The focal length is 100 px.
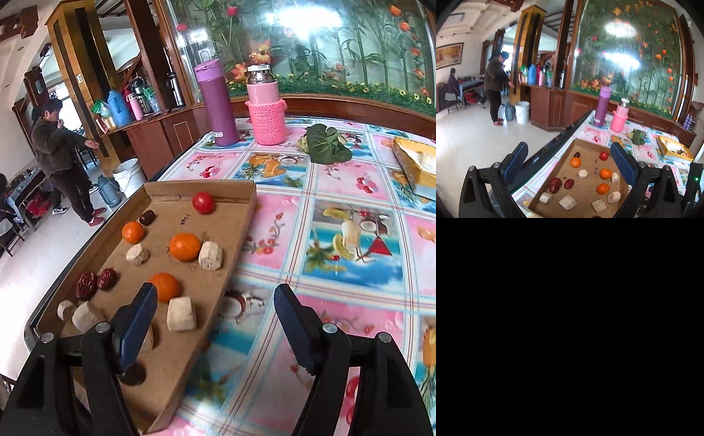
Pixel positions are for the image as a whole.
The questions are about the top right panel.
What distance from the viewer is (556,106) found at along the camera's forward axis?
160.5 centimetres

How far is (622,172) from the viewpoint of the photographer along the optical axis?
0.242ft

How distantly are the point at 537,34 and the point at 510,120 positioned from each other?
6.337 feet

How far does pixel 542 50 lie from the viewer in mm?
4326

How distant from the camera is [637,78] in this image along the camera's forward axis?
3.730 ft

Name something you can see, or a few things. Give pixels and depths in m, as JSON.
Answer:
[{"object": "person", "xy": [494, 87], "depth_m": 1.297}, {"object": "shallow cardboard tray", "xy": [583, 198], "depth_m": 0.189}, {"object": "red tomato", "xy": [603, 156], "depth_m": 0.319}]

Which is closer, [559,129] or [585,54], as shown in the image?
[585,54]

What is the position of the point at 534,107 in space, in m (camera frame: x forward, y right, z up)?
(1.706, -0.609, 0.095)

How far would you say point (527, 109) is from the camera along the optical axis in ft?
5.817

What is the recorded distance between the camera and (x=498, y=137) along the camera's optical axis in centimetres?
132.9

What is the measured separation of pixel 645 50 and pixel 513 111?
2510 mm

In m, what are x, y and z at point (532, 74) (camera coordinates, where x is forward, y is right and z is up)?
(1.586, -0.626, 0.660)

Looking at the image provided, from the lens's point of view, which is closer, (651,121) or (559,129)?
(651,121)

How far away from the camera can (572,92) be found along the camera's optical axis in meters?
1.511

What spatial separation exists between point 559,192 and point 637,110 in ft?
4.492

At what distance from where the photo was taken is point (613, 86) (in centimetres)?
133.1

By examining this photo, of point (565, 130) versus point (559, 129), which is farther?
point (559, 129)

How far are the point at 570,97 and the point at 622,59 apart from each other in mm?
958
